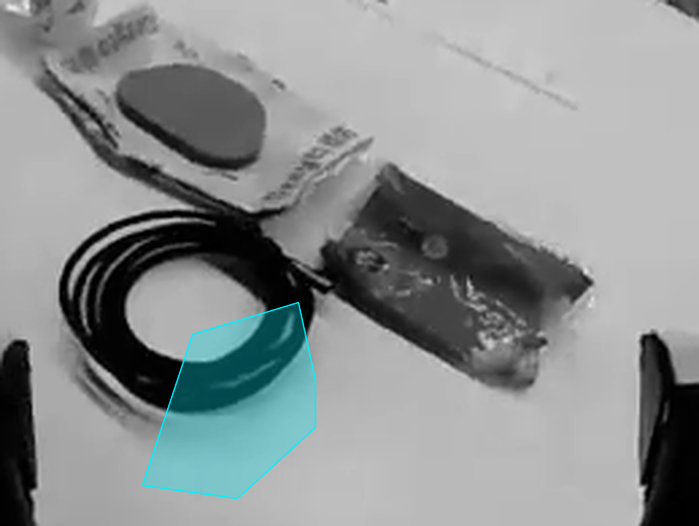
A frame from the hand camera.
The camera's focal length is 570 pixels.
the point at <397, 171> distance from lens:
303 mm
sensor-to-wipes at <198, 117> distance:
352 mm
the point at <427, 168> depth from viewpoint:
390 mm
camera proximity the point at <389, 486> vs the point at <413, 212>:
the point at <389, 486>
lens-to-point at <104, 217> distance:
295 mm
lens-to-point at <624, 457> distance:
267 mm
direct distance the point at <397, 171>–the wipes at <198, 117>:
141 mm
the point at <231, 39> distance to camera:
443 mm
